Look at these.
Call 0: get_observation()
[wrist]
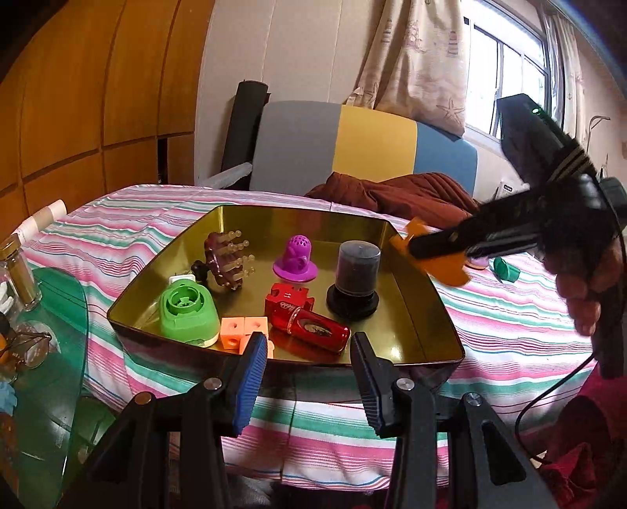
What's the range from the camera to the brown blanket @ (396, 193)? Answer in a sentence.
The distance from the camera to the brown blanket @ (396, 193) is 579 mm.
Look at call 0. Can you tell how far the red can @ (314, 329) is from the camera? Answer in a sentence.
Looking through the camera, the red can @ (314, 329) is about 195 mm away.
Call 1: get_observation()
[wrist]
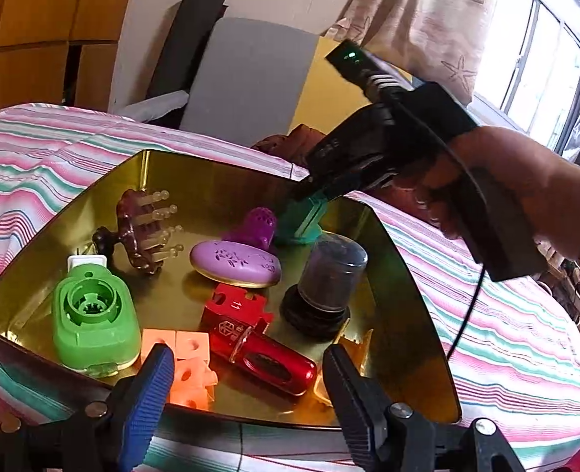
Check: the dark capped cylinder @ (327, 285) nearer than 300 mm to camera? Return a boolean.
True
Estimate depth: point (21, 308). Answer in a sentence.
The camera depth at point (21, 308) is 133 mm.
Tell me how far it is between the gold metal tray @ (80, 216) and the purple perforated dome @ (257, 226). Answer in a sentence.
The vector from the gold metal tray @ (80, 216) to the purple perforated dome @ (257, 226) has a length of 148 mm.
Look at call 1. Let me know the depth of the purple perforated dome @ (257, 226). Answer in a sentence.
The distance from the camera to the purple perforated dome @ (257, 226) is 263 mm.
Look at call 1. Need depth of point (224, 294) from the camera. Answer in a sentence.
Point (224, 294) has a depth from the camera of 207 mm.
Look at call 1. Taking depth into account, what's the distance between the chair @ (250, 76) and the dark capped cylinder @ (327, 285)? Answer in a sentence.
A string stretched from the chair @ (250, 76) to the dark capped cylinder @ (327, 285) would measure 962 mm.
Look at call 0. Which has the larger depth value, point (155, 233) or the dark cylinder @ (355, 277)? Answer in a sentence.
Between point (155, 233) and the dark cylinder @ (355, 277), the greater distance from the camera belongs to point (155, 233).
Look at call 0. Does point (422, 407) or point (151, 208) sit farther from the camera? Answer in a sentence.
When point (422, 407) and point (151, 208) are compared by camera distance, the farther is point (151, 208).
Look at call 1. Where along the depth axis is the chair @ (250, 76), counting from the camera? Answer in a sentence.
Seen from the camera, the chair @ (250, 76) lies at a depth of 959 mm.
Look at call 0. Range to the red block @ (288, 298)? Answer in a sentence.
The depth of the red block @ (288, 298) is 232 mm.
